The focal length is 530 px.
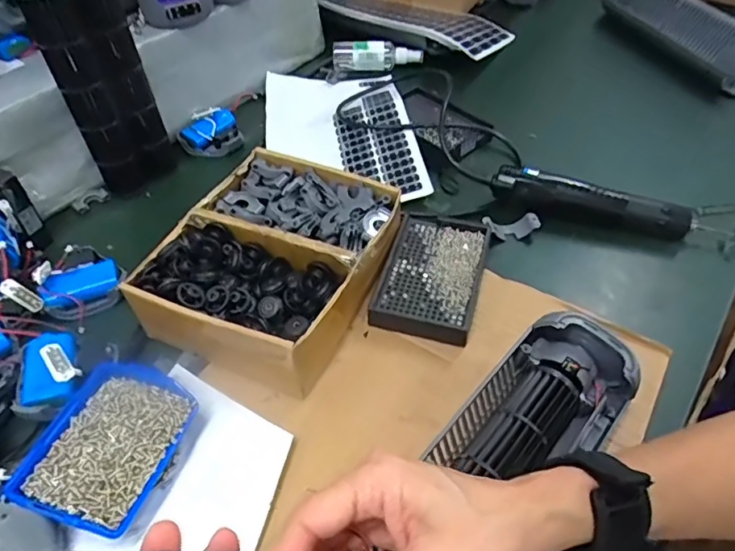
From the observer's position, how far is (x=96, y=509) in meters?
0.348

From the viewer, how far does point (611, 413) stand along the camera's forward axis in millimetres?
368

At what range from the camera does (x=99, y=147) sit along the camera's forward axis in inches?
22.28

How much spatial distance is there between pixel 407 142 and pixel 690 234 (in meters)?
0.315

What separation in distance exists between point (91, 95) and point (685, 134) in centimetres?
84.3

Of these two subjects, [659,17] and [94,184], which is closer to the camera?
[94,184]

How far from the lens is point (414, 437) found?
0.409 metres

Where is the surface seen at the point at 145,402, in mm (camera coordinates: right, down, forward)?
(-164, 94, 394)

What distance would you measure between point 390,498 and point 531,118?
0.886 meters

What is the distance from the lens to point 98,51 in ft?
1.666

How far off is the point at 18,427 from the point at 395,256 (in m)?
0.346

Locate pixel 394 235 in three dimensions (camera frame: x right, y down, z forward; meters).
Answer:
(0.027, -0.040, 0.529)

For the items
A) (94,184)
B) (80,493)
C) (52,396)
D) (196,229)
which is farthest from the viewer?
(94,184)

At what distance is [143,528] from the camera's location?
37.0 cm

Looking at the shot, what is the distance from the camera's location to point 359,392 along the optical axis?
42.9cm

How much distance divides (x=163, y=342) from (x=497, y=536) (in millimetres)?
340

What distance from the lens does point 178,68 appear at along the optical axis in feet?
2.144

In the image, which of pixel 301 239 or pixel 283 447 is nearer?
pixel 283 447

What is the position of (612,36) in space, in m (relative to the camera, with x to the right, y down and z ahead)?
(0.398, -0.389, 0.869)

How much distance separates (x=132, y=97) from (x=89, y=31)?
7.7cm

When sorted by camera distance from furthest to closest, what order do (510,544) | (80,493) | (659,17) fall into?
1. (659,17)
2. (80,493)
3. (510,544)

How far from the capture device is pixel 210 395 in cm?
43.3

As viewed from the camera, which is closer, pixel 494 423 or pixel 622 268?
pixel 494 423
